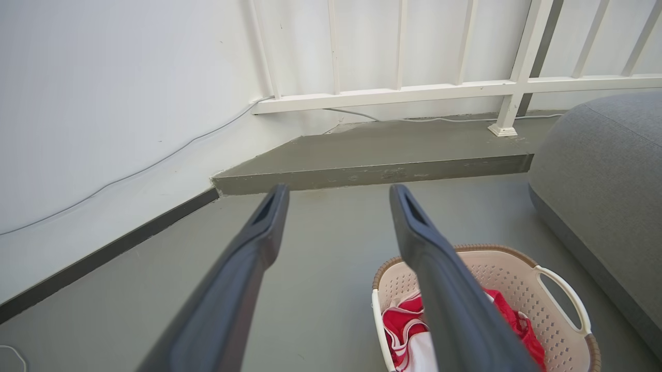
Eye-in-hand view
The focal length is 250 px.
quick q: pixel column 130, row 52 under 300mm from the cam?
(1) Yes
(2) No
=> (2) No
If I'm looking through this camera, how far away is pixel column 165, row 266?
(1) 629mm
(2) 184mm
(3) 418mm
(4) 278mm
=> (1) 629mm
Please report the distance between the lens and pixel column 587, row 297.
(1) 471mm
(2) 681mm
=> (1) 471mm
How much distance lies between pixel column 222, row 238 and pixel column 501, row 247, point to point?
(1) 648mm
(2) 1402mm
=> (1) 648mm
